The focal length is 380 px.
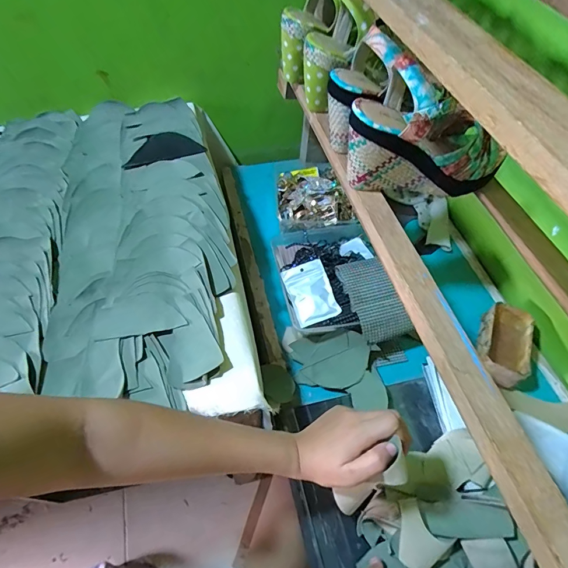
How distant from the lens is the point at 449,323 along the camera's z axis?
14.33 inches

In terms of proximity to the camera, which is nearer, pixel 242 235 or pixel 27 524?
pixel 242 235

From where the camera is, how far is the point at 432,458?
1.588ft

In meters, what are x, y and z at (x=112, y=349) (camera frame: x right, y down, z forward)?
(-0.210, 0.081, 0.452)

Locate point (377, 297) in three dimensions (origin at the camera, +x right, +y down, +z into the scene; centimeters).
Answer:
(14.4, 2.2, 58.6)

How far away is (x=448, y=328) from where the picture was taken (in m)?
0.360

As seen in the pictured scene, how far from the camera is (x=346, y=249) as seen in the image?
2.295 ft

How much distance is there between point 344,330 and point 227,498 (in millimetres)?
719

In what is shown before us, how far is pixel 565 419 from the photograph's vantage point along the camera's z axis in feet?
1.896

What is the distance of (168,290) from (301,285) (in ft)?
0.702

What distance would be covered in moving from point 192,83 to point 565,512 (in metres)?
1.194

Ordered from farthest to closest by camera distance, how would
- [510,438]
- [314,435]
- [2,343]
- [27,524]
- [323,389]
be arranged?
1. [27,524]
2. [323,389]
3. [2,343]
4. [314,435]
5. [510,438]

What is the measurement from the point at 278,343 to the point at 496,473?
370 millimetres

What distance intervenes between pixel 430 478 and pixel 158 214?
531mm

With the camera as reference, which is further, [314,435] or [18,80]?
[18,80]

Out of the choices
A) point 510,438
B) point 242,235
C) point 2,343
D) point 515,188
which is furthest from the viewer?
point 242,235

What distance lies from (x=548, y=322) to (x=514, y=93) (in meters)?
0.545

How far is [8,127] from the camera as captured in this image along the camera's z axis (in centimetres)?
68.7

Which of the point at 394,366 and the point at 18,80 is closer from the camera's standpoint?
the point at 394,366

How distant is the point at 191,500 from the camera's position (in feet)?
3.313

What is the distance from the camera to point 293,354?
0.589m

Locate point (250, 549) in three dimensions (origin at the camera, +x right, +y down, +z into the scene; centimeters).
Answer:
(-8.5, 67.2, 92.8)

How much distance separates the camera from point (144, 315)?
47.3 centimetres
